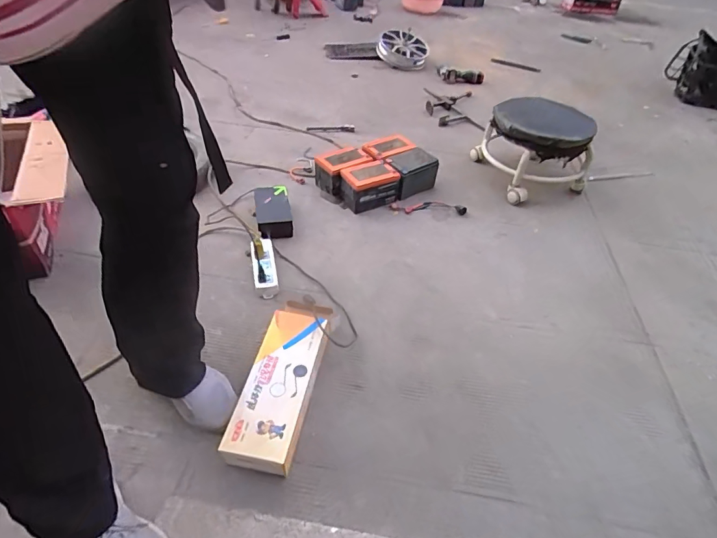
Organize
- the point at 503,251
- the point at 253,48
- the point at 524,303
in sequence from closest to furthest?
1. the point at 524,303
2. the point at 503,251
3. the point at 253,48

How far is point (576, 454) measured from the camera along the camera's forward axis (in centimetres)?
80.9

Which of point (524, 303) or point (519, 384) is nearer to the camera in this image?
point (519, 384)

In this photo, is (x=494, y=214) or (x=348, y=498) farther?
(x=494, y=214)

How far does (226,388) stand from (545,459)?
59.2 cm

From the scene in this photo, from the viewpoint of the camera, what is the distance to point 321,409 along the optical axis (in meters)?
0.831

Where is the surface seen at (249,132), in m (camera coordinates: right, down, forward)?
(-0.375, -0.469, 1.505)

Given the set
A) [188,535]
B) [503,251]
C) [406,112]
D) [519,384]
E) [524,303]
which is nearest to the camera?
[188,535]

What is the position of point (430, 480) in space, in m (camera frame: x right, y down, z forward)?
(0.124, 0.362, 0.748)

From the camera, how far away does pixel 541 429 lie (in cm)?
83.4

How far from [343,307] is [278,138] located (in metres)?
0.802

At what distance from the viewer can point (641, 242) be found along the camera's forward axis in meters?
1.239

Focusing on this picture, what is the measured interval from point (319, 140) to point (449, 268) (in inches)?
28.10

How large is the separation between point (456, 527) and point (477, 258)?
0.665m

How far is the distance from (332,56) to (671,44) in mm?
1584

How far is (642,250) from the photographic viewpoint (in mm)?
1198

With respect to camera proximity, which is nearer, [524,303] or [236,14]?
[524,303]

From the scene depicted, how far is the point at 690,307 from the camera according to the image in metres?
1.047

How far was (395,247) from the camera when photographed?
114.0 centimetres

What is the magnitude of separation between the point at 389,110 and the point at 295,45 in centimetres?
82.4

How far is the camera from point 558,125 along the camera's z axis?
1.234m

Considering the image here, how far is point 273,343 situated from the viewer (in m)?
0.846

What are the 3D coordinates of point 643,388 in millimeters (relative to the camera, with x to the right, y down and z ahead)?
(598, 251, 915)
